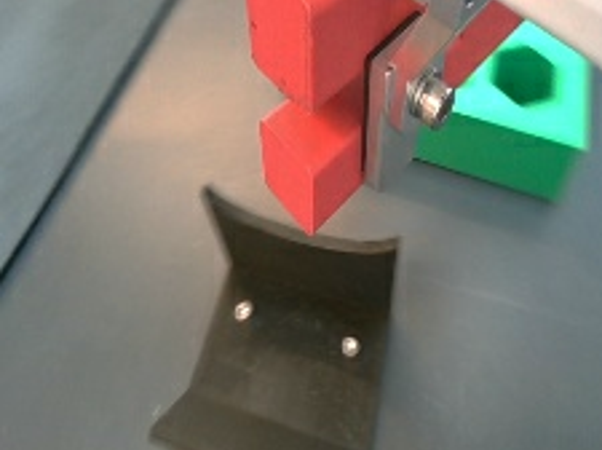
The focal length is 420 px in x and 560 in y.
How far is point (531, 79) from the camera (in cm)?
33.9
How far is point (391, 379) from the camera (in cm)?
27.4
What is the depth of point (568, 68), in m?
0.316
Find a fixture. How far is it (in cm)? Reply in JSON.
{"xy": [290, 365], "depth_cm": 27.3}
